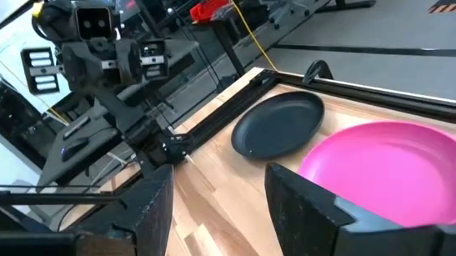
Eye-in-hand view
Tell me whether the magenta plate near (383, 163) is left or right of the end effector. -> right
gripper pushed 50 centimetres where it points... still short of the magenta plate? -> no
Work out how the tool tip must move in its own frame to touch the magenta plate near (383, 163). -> 25.6 centimetres to the right / 12.4 centimetres down / 24.4 centimetres forward
